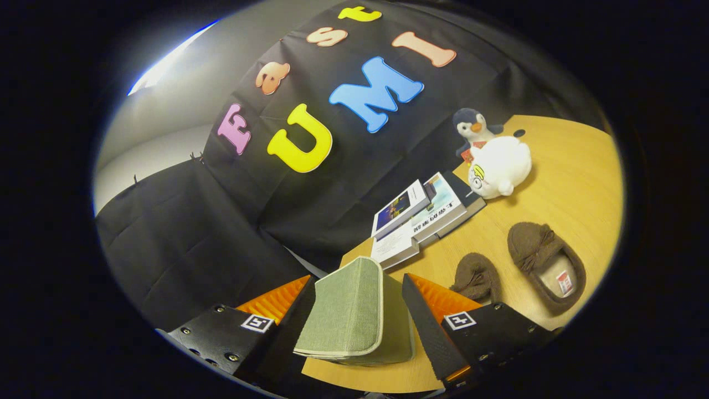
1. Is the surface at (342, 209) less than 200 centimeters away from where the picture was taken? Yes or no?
Yes.
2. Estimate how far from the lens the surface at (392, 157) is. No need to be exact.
About 79 centimeters from the camera.
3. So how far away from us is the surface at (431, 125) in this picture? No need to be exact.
69 centimeters from the camera.
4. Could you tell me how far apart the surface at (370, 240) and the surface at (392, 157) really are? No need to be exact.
~45 centimeters
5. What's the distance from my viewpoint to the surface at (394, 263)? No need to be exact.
Roughly 49 centimeters.
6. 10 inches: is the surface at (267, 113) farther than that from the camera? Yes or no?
Yes.
